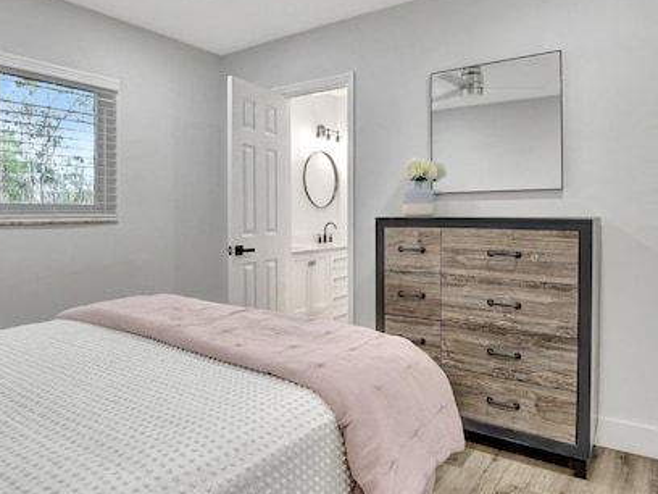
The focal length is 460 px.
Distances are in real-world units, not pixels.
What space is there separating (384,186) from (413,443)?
2017mm

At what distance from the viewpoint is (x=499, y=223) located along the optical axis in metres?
2.27

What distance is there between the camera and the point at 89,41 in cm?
307

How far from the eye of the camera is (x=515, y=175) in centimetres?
262

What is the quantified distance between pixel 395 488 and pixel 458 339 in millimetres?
1323

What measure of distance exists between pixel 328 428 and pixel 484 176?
201 centimetres

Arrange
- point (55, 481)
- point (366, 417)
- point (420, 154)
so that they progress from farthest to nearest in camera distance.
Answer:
point (420, 154) → point (366, 417) → point (55, 481)

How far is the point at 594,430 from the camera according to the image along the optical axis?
2.41 metres

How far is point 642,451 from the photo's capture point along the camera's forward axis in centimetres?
233

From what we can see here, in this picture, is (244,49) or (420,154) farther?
(244,49)

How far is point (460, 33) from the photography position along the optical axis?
2762mm

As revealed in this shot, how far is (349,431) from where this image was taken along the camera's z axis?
3.91 feet

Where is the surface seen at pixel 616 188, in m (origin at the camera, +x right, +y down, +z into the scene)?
(1.48, -0.31, 2.33)

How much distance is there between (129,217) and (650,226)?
323 centimetres

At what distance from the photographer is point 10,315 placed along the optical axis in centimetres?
277

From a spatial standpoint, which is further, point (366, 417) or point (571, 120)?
point (571, 120)

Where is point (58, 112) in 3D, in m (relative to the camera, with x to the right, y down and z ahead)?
(-1.76, -0.88, 3.00)

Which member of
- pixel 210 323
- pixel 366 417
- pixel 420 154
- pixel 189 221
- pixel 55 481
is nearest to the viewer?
pixel 55 481

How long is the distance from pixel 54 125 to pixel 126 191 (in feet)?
2.03

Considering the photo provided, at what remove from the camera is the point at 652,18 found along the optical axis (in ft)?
7.21

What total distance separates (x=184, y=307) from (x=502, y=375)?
155 centimetres

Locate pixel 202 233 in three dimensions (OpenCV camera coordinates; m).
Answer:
(-1.05, -0.12, 3.87)

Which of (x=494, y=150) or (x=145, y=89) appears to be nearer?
(x=494, y=150)
